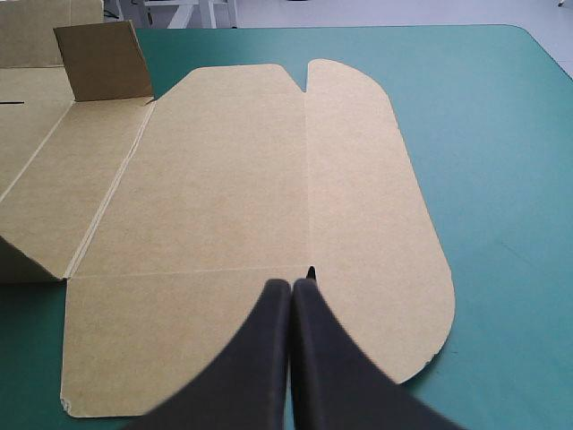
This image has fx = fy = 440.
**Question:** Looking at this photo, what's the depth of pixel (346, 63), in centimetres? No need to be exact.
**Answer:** 60 centimetres.

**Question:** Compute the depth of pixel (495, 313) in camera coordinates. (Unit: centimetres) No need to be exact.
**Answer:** 30 centimetres.

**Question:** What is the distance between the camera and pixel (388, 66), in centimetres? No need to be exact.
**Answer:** 59 centimetres.

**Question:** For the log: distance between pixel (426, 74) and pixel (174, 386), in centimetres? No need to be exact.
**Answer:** 47 centimetres.

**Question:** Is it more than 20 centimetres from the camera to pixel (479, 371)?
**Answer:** Yes.

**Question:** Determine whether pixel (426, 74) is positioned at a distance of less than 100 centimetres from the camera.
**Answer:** Yes.

